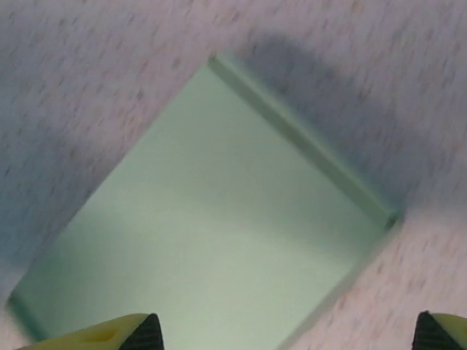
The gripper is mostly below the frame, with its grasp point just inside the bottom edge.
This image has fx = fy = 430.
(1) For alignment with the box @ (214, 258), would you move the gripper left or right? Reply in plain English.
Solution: With the gripper as reference, the box @ (214, 258) sits to the left.
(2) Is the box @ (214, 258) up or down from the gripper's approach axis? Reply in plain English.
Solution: For pointing at the box @ (214, 258), the required vertical shift in the tool frame is down.
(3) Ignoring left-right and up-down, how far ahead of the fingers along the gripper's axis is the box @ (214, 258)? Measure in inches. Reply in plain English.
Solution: Along where the gripper points, the separation between its tips and the box @ (214, 258) is 2.9 inches.
